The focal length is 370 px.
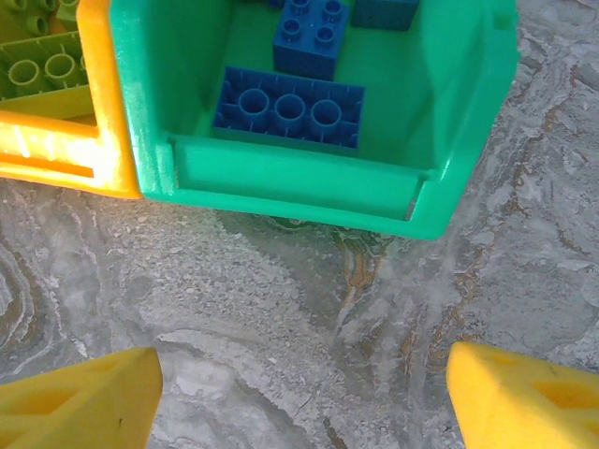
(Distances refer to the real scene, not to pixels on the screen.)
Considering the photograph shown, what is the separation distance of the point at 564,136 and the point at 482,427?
169 millimetres

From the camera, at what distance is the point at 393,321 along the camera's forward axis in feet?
0.535

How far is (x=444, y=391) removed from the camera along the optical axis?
156mm

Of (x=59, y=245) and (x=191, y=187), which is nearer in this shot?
(x=191, y=187)

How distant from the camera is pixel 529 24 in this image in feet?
0.661

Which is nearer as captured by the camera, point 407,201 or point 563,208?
point 407,201

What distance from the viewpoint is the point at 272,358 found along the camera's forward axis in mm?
159

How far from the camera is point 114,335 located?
0.530 ft

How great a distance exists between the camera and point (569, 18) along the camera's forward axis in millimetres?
202

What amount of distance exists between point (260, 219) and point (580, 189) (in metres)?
0.158

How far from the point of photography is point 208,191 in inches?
5.47

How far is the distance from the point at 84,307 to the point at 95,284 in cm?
1.1

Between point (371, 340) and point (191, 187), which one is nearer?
point (191, 187)

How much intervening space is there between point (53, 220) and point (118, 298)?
52mm

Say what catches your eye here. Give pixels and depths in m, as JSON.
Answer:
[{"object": "green container", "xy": [291, 179], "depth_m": 0.135}, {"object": "blue legos", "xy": [309, 36], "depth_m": 0.174}]

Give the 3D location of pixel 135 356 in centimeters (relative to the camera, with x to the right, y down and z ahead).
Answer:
(-3.8, 3.0, 8.4)

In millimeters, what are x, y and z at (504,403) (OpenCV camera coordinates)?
(39, 34, 69)

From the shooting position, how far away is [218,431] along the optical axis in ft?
0.499
